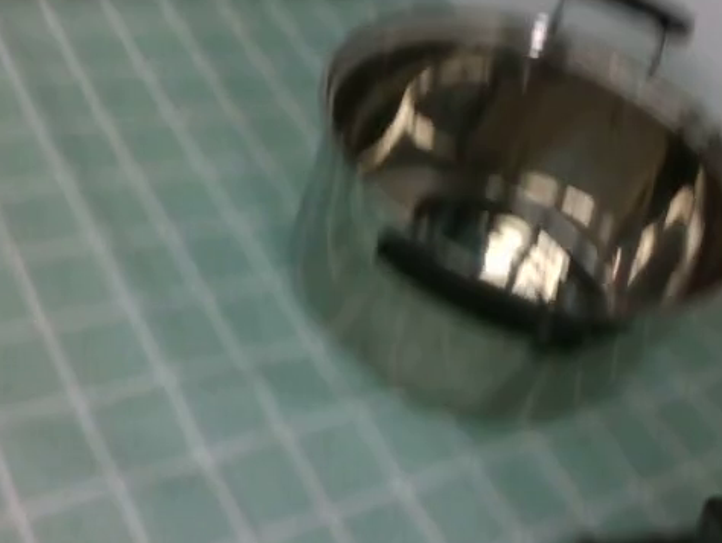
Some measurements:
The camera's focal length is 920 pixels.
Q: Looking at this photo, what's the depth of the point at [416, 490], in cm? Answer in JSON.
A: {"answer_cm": 44.1}
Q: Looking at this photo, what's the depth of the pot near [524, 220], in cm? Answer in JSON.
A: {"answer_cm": 57.2}
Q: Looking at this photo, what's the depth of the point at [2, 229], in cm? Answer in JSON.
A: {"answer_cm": 49.2}
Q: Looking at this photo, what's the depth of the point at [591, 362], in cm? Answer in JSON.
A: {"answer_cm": 43.0}
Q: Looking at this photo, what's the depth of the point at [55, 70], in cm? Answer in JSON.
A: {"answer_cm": 59.4}
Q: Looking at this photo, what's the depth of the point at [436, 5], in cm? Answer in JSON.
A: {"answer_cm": 77.6}
